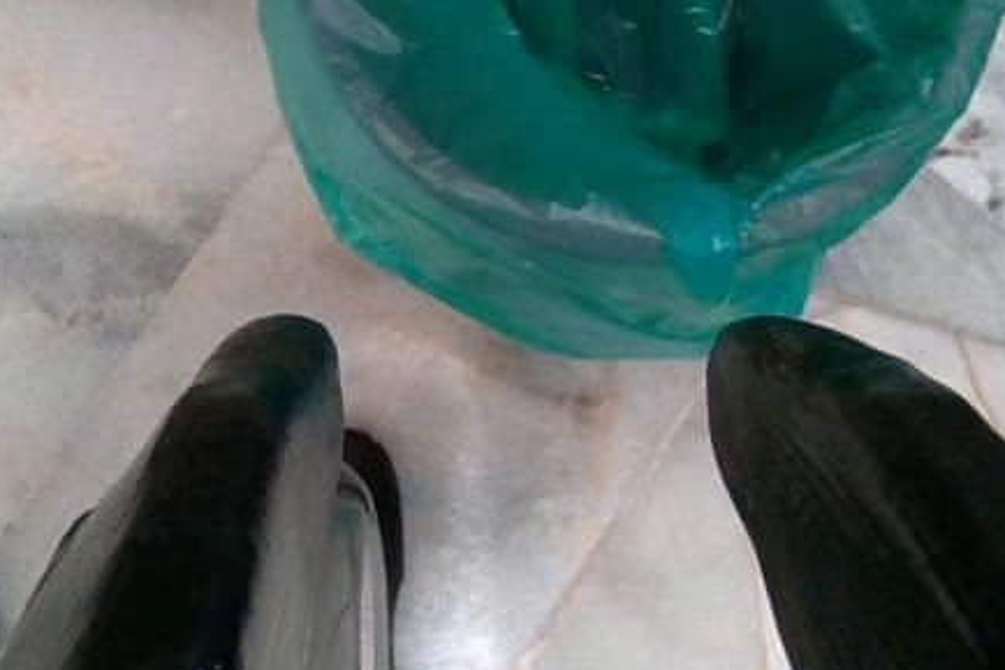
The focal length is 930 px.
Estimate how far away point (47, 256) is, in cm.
63.1
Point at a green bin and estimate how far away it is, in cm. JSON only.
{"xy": [649, 19], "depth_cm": 52.4}
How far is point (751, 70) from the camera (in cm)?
49.5
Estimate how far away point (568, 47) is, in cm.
47.7
